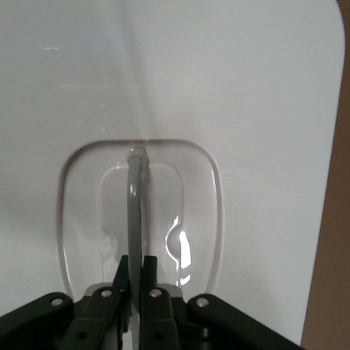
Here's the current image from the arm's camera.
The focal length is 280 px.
- Need depth of the lid at [140, 87] from the camera. [inches] Just the number.
= 7.1
- Need depth of pixel [8, 191] from the camera. [inches] Just the number.
= 7.4
- Need depth of pixel [96, 85] from the camera. [inches] Just the number.
= 7.1
- Need depth of pixel [118, 219] from the camera. [inches] Just the number.
= 7.9
- Need depth of pixel [166, 262] from the camera. [inches] Just the number.
= 8.2
